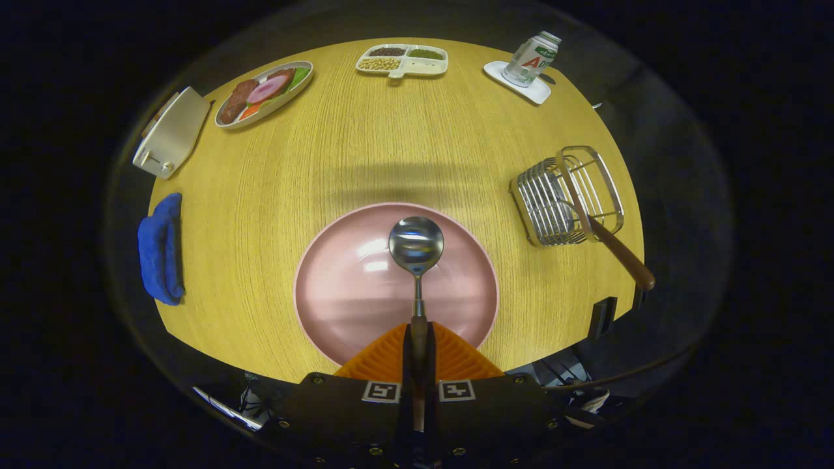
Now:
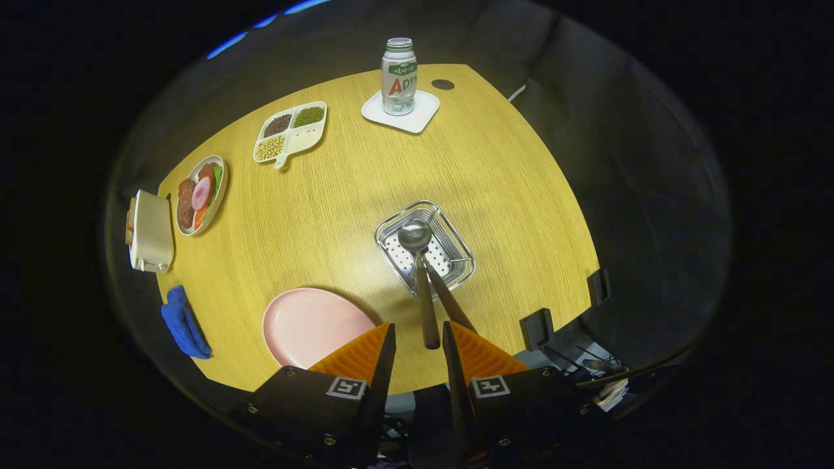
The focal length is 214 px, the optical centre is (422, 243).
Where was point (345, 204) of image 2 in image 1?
[470, 133]
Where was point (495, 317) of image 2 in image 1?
[581, 294]
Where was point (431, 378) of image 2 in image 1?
[506, 358]
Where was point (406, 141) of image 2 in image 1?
[526, 106]
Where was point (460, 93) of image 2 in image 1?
[561, 90]
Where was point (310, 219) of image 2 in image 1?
[423, 133]
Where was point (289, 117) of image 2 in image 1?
[402, 50]
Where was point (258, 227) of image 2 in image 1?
[340, 127]
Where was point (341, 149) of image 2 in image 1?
[465, 88]
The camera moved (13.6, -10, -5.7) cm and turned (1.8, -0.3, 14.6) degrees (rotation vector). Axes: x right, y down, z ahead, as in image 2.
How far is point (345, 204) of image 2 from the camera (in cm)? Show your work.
Same point in image 1: (470, 133)
Lens distortion: too large to triangulate
Estimated depth: about 30.0 cm
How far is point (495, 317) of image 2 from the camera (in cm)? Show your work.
Same point in image 1: (581, 294)
Lens distortion: too large to triangulate
Estimated depth: about 29.4 cm
